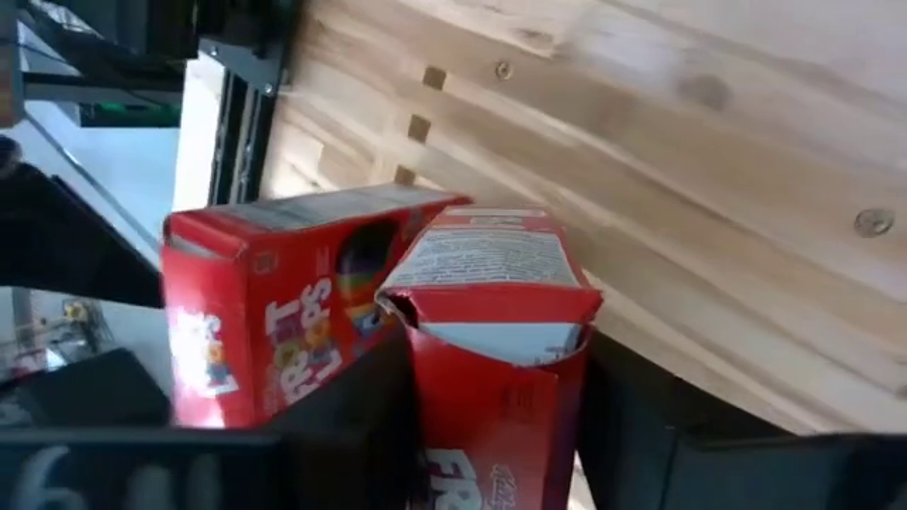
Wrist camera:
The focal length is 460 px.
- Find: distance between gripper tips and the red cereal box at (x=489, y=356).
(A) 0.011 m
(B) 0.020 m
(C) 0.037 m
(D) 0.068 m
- C
